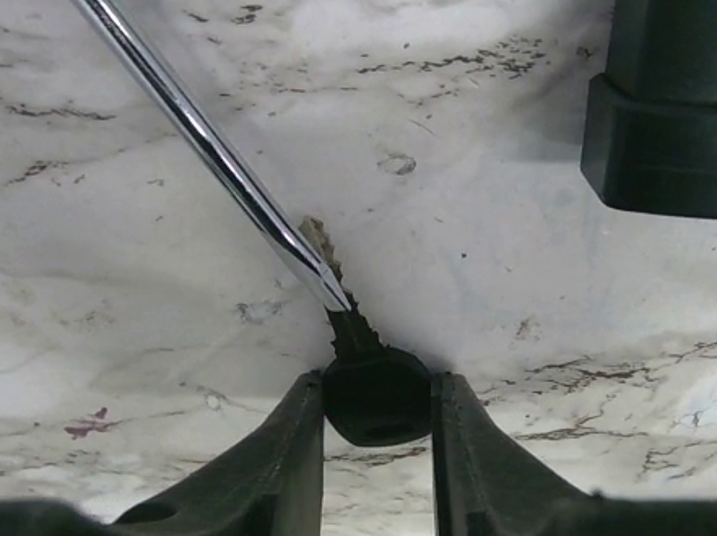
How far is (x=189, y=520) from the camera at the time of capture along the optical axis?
0.231ft

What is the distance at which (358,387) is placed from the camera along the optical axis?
0.464ft

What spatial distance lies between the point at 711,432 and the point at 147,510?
0.143m

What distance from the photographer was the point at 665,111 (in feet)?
0.284

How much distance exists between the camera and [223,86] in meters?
0.114

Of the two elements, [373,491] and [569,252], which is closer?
[569,252]

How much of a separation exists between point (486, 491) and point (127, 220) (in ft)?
0.289

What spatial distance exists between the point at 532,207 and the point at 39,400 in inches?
4.84

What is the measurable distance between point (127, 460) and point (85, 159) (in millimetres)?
84

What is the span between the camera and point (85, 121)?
11.8 cm

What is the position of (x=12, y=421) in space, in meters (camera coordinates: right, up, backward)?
(-0.085, -0.038, -0.161)

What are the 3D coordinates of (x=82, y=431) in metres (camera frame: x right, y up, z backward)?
(-0.069, -0.041, -0.162)

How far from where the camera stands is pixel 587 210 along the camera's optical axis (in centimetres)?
12.3

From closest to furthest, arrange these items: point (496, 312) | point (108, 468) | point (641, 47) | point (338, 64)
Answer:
point (641, 47) → point (338, 64) → point (496, 312) → point (108, 468)

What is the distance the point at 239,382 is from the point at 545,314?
0.072 meters

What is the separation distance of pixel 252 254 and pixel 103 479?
86 millimetres

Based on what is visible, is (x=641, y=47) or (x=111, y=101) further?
(x=111, y=101)

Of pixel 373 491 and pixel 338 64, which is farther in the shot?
pixel 373 491

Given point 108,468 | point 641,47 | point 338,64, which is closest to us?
point 641,47

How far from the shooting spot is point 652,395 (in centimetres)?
15.0

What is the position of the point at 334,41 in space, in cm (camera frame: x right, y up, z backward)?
(-0.4, 3.8, -10.9)

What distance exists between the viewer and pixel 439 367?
0.147 m

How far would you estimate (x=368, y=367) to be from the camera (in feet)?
0.459
